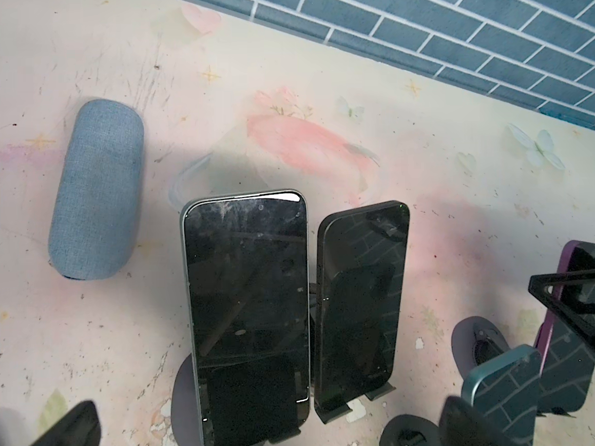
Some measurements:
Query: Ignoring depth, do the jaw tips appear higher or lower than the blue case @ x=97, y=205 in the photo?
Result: lower
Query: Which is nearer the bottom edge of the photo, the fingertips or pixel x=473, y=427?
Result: pixel x=473, y=427
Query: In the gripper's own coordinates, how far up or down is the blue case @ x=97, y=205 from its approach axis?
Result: 3.2 centimeters down
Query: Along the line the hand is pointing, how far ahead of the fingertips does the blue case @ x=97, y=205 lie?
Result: approx. 19.4 centimeters
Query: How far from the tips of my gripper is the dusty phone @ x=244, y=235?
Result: approx. 10.0 centimeters
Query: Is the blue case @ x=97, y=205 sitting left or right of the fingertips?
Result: left
